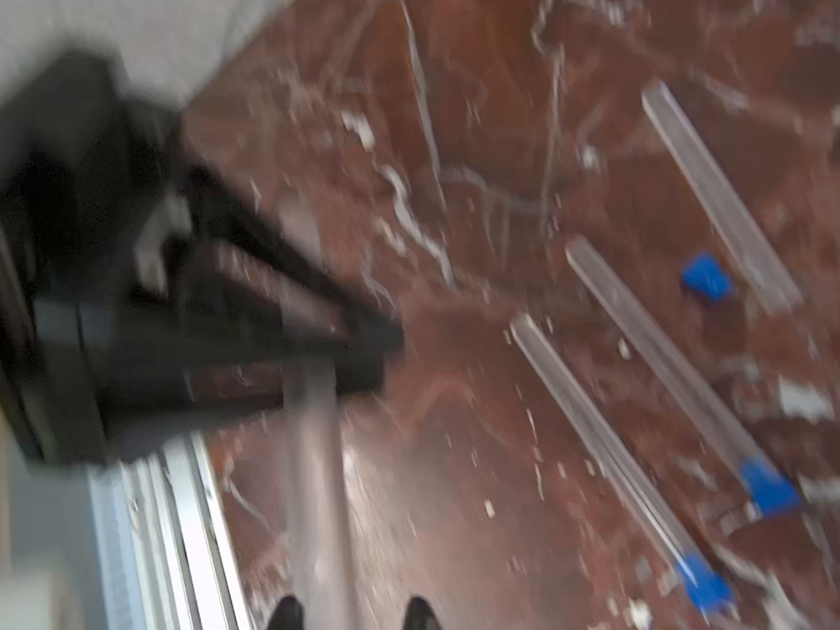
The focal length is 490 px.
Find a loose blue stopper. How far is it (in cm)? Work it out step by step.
Location: (708, 280)
Edges: (689, 262), (726, 299)
Apparent size = sqrt((726 - 689)**2 + (299 - 262)**2) = 52 px
True size ~ 2.6 cm
Depth = focal length * true size / apparent size = 490 * 2.6 / 52 = 24.5 cm
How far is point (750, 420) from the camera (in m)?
0.245
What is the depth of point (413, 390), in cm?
33.2
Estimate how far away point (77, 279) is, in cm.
10.8
